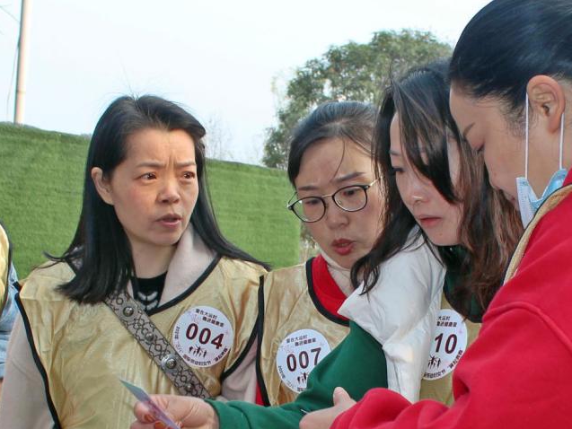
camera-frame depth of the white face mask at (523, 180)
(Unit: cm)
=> I'd say 150.4 cm.
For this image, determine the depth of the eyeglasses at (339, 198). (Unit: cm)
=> Close to 225.9 cm.
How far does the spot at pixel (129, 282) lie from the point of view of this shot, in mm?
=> 2359 mm from the camera.
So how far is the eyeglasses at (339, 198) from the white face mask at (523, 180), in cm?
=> Around 78.4 cm.
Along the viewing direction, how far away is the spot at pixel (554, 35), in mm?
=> About 1481 mm.
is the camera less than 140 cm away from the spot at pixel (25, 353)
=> Nope.
